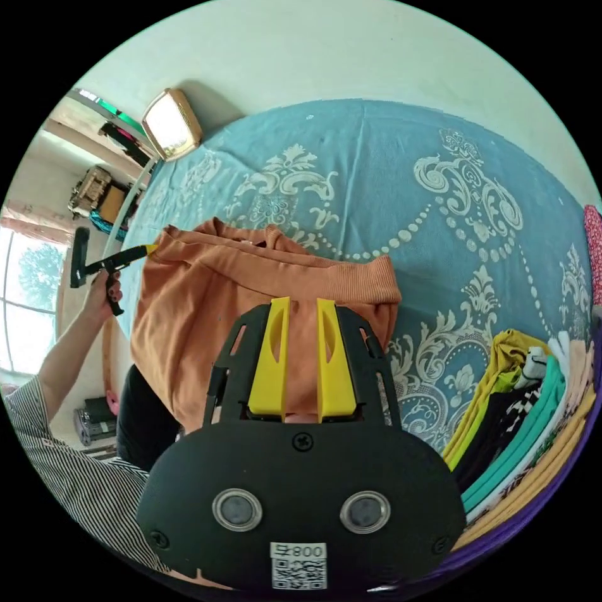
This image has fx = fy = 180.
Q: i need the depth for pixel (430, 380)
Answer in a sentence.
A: From where the picture was taken, pixel (430, 380) is about 17.3 centimeters away.
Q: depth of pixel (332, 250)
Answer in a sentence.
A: Seen from the camera, pixel (332, 250) lies at a depth of 24.7 centimeters.
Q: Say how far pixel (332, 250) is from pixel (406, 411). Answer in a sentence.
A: Pixel (406, 411) lies at a distance from pixel (332, 250) of about 24.4 centimeters.
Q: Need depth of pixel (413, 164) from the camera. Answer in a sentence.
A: From the viewpoint of this photo, pixel (413, 164) is 21.7 centimeters away.
